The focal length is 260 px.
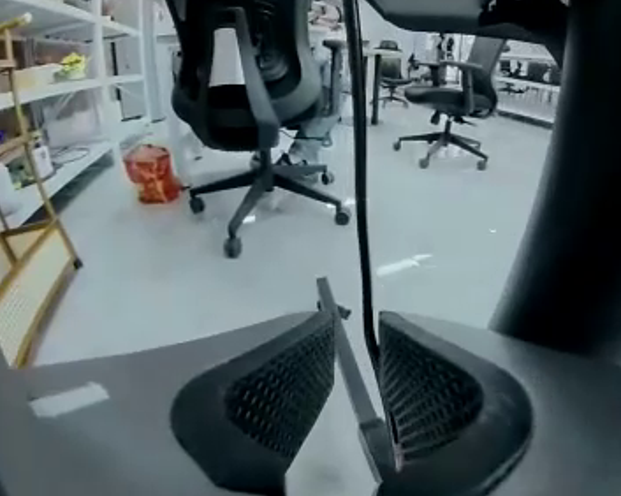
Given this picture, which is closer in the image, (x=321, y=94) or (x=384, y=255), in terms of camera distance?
(x=321, y=94)

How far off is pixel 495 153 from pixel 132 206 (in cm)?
231.8

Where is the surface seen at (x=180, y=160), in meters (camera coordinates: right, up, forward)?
(-0.666, 0.406, 1.255)

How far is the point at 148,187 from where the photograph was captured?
1.14m

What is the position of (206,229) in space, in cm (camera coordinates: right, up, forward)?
(-40.0, 6.1, 102.6)

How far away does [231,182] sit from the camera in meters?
1.09

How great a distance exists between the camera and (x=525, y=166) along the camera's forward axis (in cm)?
138.3

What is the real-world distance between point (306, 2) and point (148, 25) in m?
2.89

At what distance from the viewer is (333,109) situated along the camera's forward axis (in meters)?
0.91

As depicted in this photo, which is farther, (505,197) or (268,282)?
(505,197)

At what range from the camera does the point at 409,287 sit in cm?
73.2

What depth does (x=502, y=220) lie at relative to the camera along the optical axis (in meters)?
0.94

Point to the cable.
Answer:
(350,34)

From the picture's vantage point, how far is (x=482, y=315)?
612 mm

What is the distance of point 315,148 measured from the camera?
1.21m

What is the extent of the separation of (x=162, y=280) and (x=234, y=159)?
111.5 centimetres

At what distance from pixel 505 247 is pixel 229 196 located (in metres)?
1.19

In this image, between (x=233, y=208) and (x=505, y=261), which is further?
(x=233, y=208)
